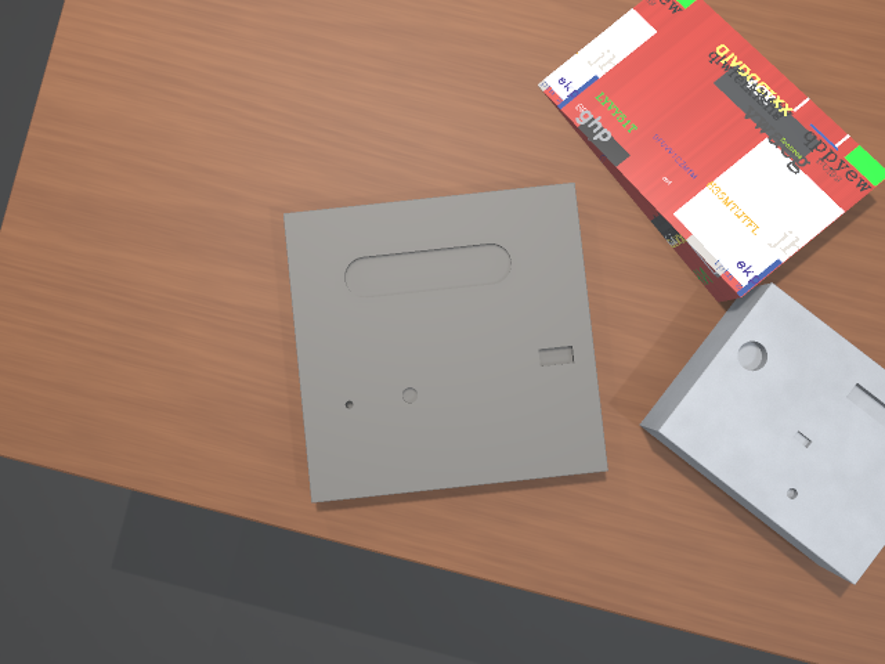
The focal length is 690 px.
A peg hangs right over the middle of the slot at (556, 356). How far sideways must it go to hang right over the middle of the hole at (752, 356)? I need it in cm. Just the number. 13
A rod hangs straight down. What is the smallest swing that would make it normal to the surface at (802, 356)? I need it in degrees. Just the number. 0
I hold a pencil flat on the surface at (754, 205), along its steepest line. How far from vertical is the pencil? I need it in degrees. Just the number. 79
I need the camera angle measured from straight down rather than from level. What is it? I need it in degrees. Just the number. 2
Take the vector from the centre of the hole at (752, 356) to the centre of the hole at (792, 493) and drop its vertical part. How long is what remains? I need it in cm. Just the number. 10
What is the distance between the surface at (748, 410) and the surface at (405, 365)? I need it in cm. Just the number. 24
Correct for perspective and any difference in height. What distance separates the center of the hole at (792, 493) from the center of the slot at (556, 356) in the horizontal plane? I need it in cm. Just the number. 18
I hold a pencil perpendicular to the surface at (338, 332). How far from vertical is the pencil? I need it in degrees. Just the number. 0
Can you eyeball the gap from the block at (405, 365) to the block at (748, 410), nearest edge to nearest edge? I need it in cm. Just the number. 3
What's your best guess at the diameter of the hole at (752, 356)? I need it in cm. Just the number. 2
